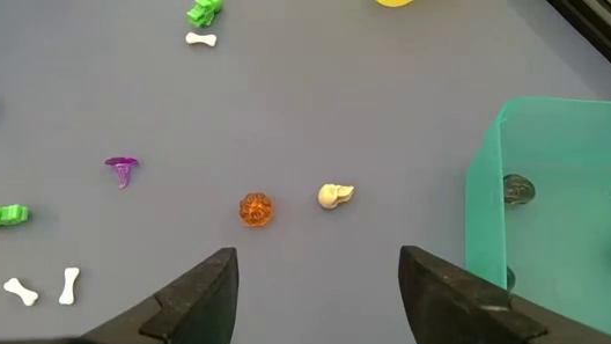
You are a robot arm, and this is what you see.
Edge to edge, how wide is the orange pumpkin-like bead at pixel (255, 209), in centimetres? 2.2 cm
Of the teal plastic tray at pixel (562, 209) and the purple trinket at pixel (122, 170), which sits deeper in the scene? The purple trinket
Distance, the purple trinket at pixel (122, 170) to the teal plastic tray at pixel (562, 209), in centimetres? 30.9 cm
